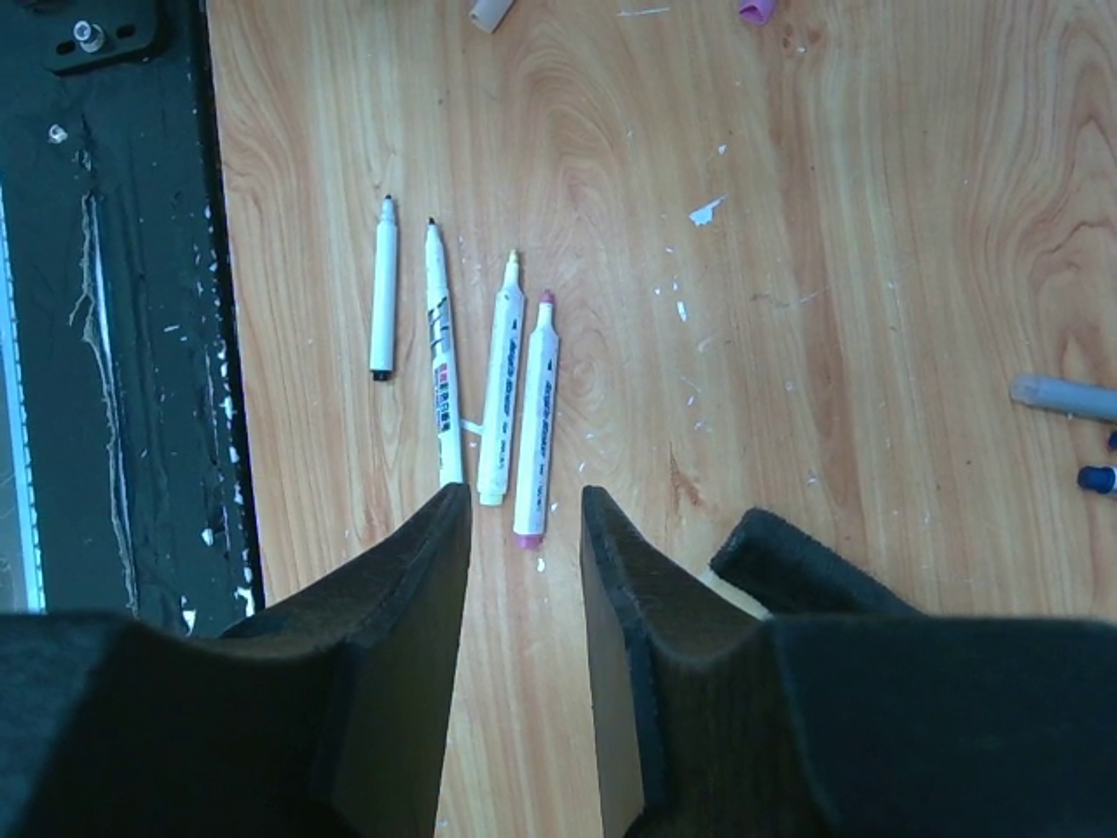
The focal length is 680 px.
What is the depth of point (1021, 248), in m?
0.26
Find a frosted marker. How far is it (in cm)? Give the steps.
Location: (494, 461)
Edges: (490, 506), (513, 252)
Apparent size = √((513 − 490)² + (506 − 252)²) = 255 px
Actual size ≈ 11.1 cm
Depth = focal length × actual size ÷ apparent size = 680 × 11.1 ÷ 255 = 29.6 cm
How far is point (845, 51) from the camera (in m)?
0.28
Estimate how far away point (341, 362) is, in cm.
31.8
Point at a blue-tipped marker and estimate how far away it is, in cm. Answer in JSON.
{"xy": [1100, 479], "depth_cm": 25.1}
